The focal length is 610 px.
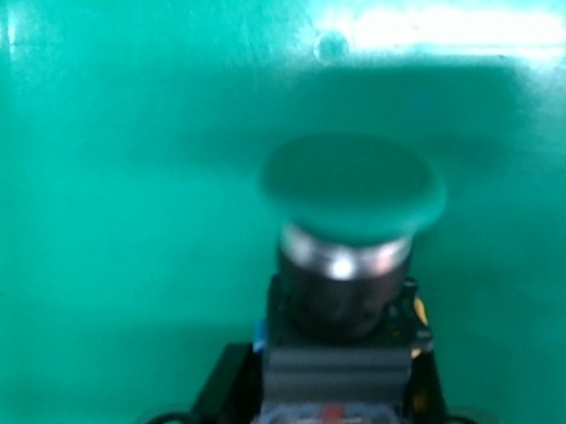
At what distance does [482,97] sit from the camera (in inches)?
5.91

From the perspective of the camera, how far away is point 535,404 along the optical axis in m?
0.165

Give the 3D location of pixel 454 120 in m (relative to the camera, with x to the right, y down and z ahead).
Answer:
(0.045, -0.024, 0.153)

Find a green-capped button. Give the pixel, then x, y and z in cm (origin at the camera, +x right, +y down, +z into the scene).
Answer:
(350,183), at (1.5, -0.6, 13.1)

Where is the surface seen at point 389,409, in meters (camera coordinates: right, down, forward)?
(0.024, 0.043, 0.135)

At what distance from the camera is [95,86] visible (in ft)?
0.569

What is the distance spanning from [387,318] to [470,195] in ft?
0.144

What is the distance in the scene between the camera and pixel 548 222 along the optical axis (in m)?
0.153

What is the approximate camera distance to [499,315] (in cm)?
16.2

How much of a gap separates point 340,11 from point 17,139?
9.9 centimetres

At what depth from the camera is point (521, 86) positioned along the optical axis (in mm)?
147

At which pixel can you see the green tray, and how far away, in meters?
(102,97), 0.174 meters

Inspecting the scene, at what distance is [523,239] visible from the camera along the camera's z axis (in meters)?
0.156

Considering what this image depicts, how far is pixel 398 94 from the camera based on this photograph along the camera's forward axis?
155mm

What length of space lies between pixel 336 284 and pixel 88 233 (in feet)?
0.299

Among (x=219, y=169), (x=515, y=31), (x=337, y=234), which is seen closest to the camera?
(x=337, y=234)

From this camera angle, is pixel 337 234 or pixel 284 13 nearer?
pixel 337 234

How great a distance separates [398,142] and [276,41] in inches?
1.66
